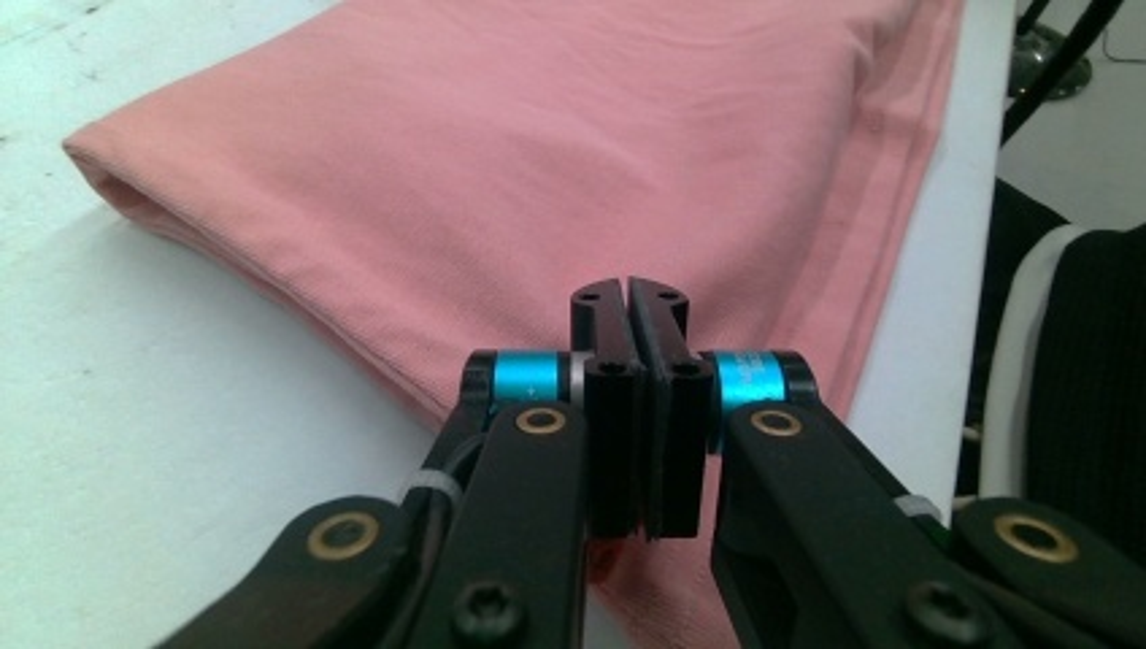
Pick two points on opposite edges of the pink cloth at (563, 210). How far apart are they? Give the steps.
Actual span ≈ 21.3 cm
Edges: (122, 210), (909, 210)
Span in pixels = 909 - 122 = 787 px
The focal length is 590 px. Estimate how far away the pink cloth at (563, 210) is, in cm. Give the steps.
Distance = focal length · actual span / span in pixels = 590 · 21.3 / 787 = 16.0 cm
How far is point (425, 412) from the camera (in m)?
0.12
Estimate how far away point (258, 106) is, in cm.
16.0
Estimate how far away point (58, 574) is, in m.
0.10
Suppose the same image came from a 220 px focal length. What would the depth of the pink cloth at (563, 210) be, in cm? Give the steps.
Distance = focal length · actual span / span in pixels = 220 · 21.3 / 787 = 6.0 cm
